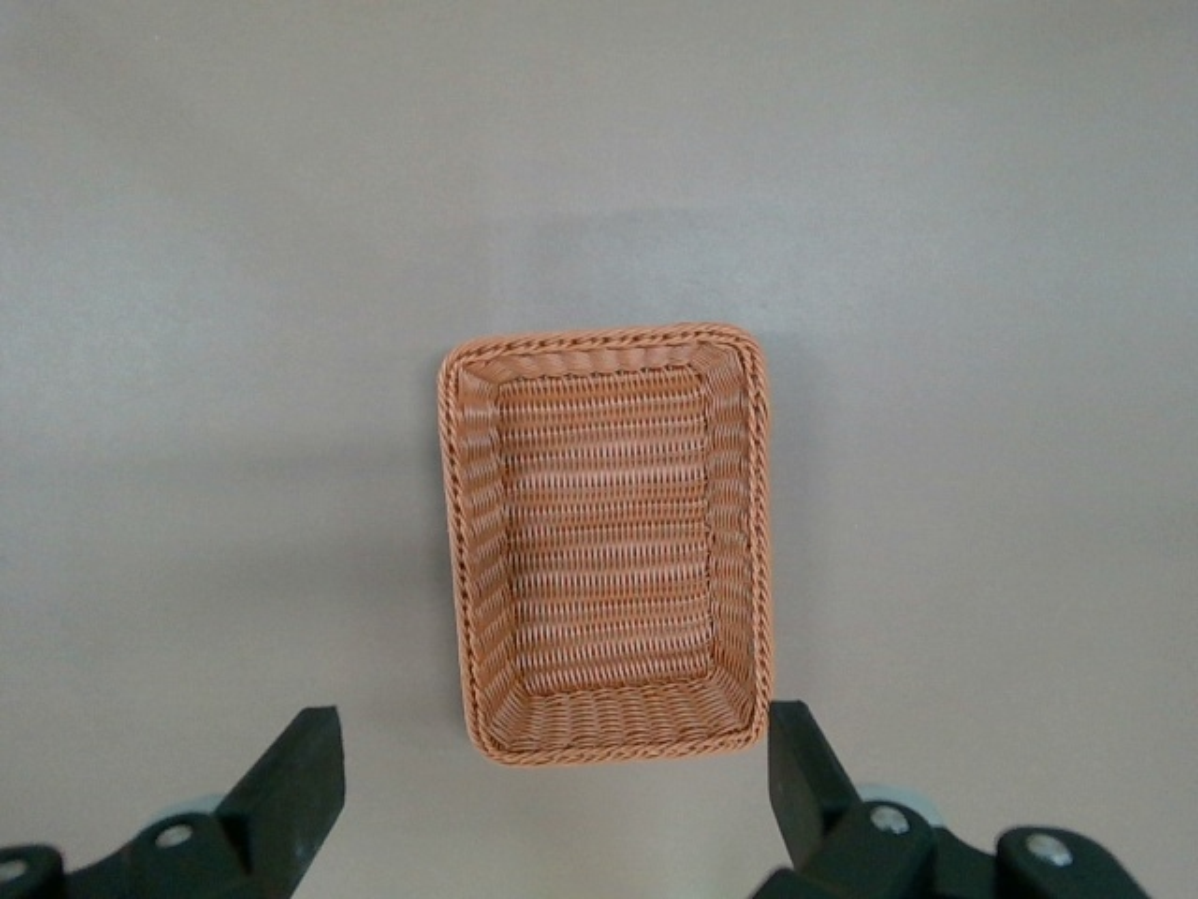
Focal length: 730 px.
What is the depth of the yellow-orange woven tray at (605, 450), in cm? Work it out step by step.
Actual size ≈ 34.1 cm
Edge pixels: (598, 332), (625, 758)
Size in pixels = √((625 − 598)² + (758 − 332)²) = 427 px
Distance = focal length × actual size / size in pixels = 730 × 34.1 / 427 = 58.3 cm
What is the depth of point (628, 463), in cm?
60.2
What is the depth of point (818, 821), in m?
0.114
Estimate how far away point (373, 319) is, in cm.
58.7
